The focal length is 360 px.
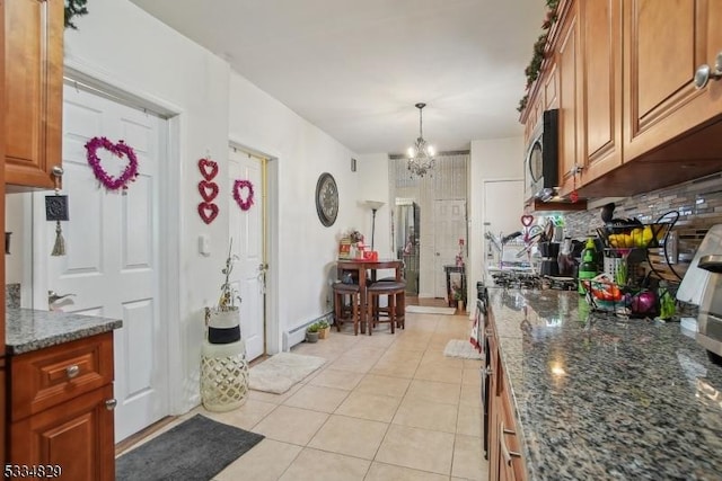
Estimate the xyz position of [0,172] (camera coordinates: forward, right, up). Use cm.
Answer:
(113, -114, 21)

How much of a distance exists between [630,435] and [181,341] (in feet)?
8.04

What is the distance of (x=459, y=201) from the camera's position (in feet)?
21.7

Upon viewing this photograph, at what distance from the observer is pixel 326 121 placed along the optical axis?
4230 mm

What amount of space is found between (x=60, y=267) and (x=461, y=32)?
2.74 m

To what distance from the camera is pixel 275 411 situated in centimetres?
245

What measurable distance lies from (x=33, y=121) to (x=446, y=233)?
6108mm

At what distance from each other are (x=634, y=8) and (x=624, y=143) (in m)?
0.36

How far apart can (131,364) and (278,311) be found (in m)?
1.56

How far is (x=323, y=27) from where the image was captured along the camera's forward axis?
91.8 inches

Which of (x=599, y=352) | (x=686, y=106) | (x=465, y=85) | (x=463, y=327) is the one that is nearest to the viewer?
(x=686, y=106)

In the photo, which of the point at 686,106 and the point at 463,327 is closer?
the point at 686,106

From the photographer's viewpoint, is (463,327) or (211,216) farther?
(463,327)

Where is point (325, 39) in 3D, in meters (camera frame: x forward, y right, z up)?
(2.48, -0.25, 1.39)

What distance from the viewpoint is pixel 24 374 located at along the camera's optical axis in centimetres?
108

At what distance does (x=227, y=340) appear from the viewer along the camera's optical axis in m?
2.44

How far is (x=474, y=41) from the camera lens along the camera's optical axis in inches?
98.3

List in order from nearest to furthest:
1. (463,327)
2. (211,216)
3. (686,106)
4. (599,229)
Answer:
(686,106), (599,229), (211,216), (463,327)

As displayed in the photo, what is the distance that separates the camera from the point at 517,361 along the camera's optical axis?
93 cm

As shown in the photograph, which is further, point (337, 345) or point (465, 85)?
point (337, 345)

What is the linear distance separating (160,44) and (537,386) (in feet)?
8.82

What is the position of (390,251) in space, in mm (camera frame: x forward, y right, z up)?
(5895, 493, -186)

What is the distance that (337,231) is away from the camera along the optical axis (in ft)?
16.8
